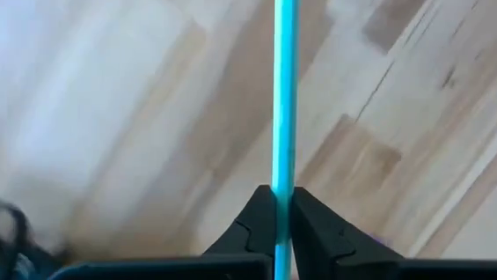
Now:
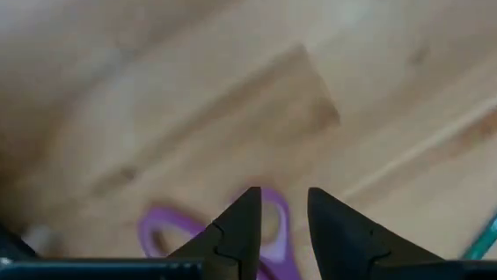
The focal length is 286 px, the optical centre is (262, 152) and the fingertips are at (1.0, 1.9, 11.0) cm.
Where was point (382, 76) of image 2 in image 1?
[422, 109]
